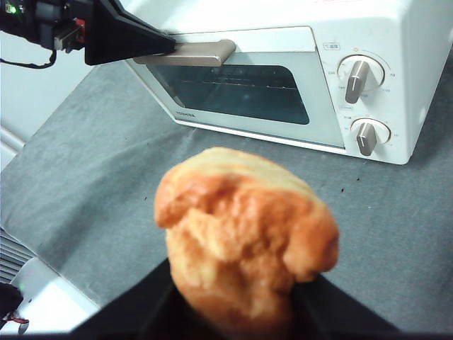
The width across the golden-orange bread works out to 5 centimetres.
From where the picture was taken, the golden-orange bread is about 8 centimetres away.
